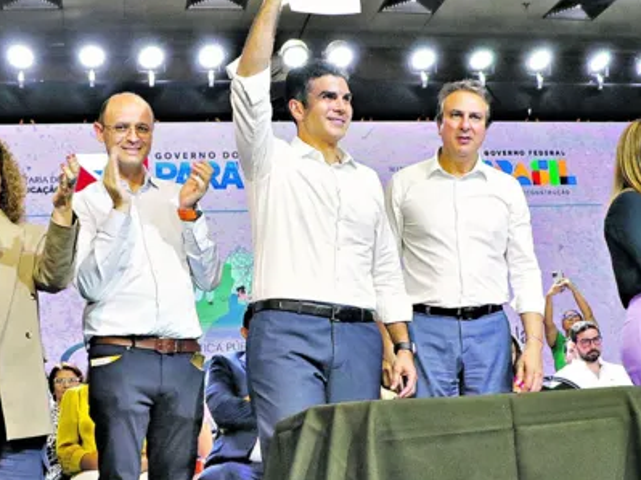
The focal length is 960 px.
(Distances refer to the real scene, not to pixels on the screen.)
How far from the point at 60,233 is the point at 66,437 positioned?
2.13 metres

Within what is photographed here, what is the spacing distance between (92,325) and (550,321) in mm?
4649

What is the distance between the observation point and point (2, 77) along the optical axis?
797cm

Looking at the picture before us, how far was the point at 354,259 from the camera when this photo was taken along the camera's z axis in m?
2.75

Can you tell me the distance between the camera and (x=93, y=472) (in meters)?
4.21

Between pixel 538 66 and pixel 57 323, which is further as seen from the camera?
pixel 538 66

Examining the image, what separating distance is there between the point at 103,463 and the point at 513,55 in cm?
699

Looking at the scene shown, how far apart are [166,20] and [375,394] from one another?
571 centimetres

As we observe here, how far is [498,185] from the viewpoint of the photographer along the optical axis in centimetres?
321

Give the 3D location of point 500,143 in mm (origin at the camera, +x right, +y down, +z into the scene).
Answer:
(1430, -766, 7876)

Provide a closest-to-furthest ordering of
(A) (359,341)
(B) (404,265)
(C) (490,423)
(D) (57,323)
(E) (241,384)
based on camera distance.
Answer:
1. (C) (490,423)
2. (A) (359,341)
3. (B) (404,265)
4. (E) (241,384)
5. (D) (57,323)

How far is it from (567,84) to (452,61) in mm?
1072

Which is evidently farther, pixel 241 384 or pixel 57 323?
pixel 57 323

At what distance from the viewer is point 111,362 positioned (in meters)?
2.66

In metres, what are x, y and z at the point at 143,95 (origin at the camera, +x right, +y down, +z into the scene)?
(-1.35, -1.11, 7.35)

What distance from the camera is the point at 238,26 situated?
800 centimetres

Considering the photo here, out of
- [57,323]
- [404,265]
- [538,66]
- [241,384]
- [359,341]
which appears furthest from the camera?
[538,66]

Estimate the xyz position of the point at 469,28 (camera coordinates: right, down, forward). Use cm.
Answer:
(125, -178, 830)

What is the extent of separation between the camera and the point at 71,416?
14.7 feet

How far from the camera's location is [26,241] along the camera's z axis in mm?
2699

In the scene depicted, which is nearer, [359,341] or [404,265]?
[359,341]

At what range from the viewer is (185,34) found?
804 centimetres

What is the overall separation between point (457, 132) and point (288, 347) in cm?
100
